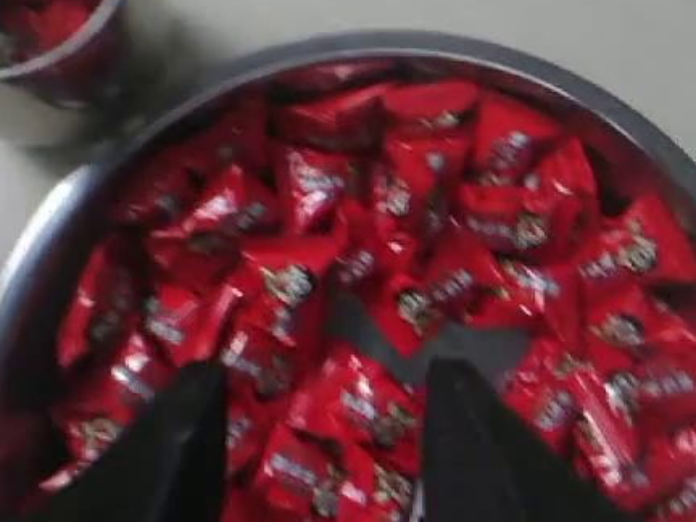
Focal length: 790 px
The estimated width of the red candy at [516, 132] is 0.9 inches.
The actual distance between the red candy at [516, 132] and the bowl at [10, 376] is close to 6.5 inches.
